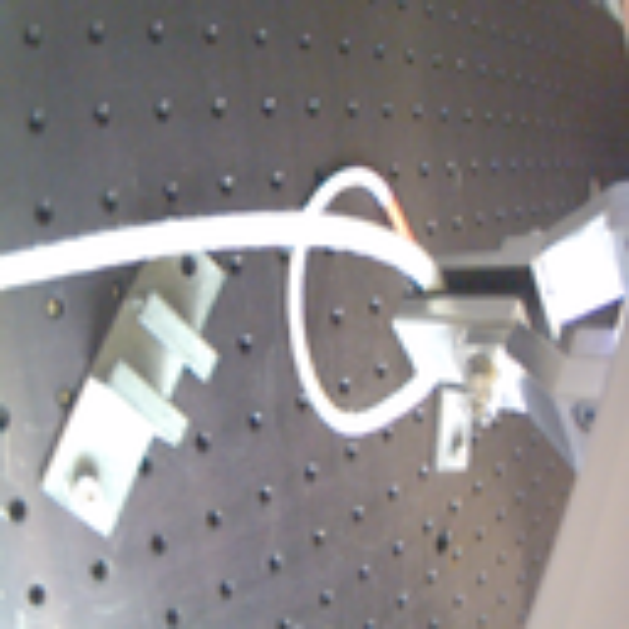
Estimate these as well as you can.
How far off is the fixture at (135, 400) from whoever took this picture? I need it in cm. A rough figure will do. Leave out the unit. 15
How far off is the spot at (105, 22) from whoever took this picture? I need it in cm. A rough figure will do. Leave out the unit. 18
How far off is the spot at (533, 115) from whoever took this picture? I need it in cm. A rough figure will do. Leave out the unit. 37
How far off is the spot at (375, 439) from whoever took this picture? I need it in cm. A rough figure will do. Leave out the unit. 26
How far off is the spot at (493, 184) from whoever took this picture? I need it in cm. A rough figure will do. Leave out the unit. 33
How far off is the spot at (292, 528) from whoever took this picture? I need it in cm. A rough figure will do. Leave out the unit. 22
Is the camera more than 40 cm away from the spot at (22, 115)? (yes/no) no
